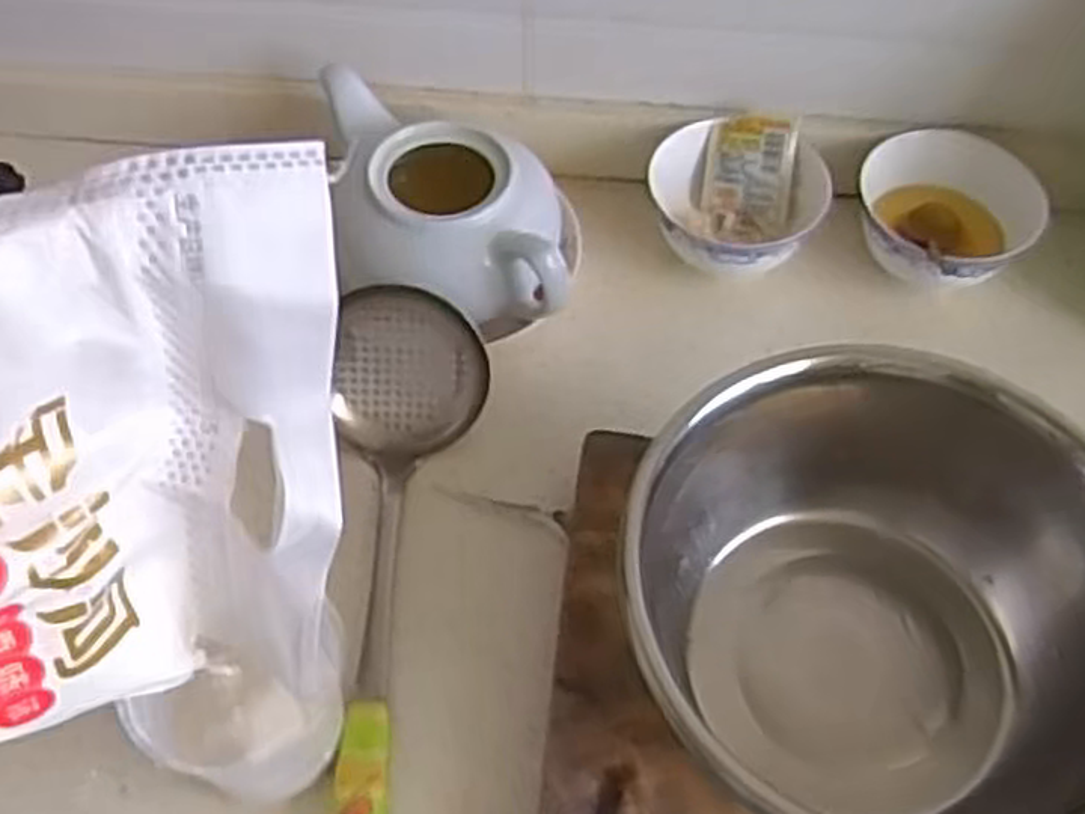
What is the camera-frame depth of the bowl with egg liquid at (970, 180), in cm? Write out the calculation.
Edges: (861, 207), (1050, 207)
True size parallel to the image plane ~ 12.3 cm
Apparent size = 1050 - 861 = 189 px
Focal length ~ 1090 px
Distance = focal length * true size / apparent size = 1090 * 12.3 / 189 = 70.9 cm
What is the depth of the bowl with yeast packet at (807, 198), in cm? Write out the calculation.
Edges: (649, 194), (833, 194)
True size parallel to the image plane ~ 12.0 cm
Apparent size = 833 - 649 = 184 px
Distance = focal length * true size / apparent size = 1090 * 12.0 / 184 = 71.1 cm
